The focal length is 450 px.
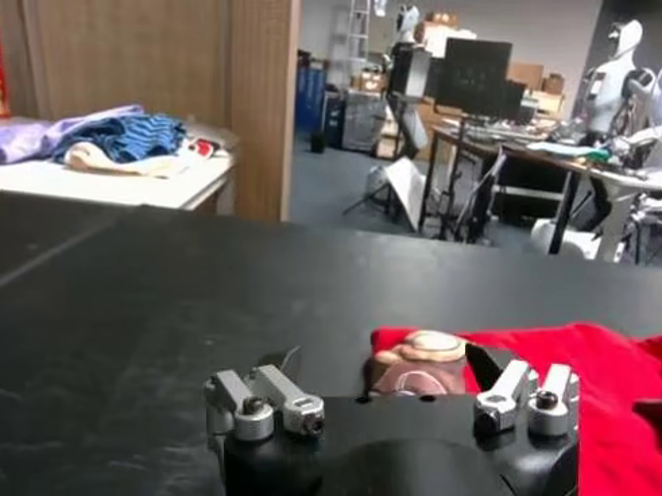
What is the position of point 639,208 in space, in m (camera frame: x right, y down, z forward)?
(1.343, -0.173, 1.807)

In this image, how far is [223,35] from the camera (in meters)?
1.272

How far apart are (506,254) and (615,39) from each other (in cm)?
254.8

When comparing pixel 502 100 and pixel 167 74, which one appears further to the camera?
pixel 502 100

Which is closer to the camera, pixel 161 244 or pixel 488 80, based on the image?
pixel 161 244

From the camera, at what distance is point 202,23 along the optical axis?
49.13 inches

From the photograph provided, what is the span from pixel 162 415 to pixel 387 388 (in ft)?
0.427

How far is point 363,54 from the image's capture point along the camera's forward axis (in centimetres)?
700.1

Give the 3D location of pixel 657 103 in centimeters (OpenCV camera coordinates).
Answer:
(110.9, -49.3, 140.6)

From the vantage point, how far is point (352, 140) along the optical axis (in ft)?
21.012

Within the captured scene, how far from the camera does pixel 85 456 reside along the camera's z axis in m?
0.232

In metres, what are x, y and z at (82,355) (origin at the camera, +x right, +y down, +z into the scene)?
(-0.163, 0.071, 0.306)

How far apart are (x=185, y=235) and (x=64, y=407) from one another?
28.6cm

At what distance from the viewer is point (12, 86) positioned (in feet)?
3.976

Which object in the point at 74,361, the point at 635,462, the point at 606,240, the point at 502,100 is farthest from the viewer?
the point at 502,100

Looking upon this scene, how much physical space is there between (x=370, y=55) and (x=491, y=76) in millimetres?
5476

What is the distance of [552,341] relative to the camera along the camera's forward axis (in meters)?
0.345

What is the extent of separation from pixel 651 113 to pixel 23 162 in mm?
1769

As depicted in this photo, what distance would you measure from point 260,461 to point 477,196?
2.223 m

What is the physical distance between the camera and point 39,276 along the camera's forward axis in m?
0.400

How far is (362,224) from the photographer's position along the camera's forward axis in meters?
3.248

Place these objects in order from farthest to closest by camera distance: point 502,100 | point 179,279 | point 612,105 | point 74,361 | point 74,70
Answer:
point 612,105
point 502,100
point 74,70
point 179,279
point 74,361

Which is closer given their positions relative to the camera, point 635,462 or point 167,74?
point 635,462
